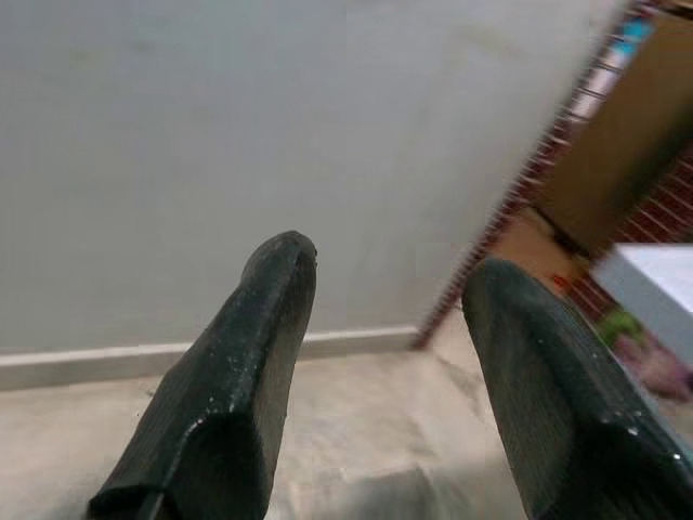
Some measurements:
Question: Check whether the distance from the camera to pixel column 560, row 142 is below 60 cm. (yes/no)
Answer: No

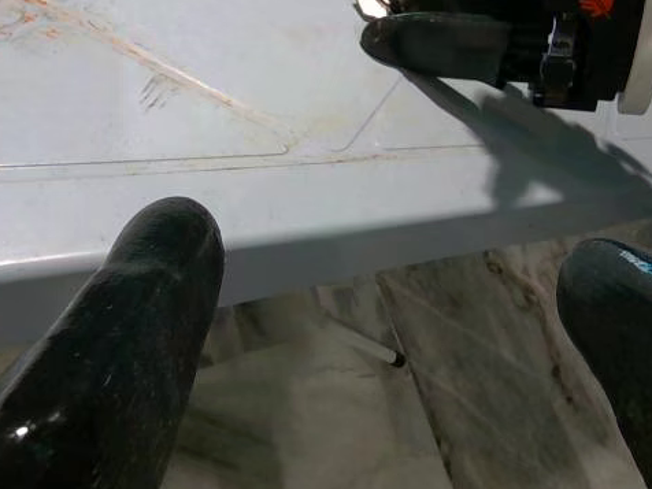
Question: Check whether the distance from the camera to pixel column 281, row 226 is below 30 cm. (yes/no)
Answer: Yes

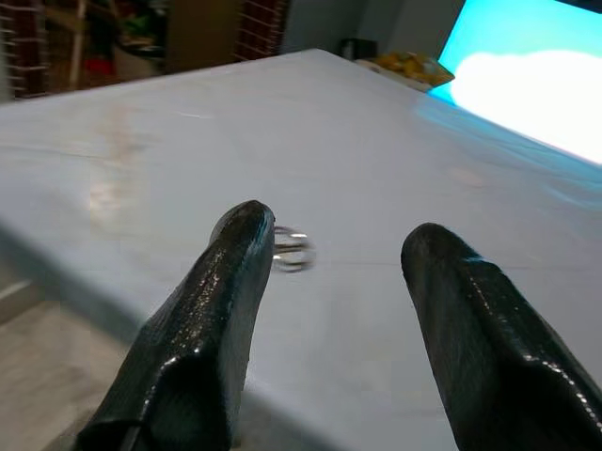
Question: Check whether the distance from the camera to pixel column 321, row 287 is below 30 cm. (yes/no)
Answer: Yes

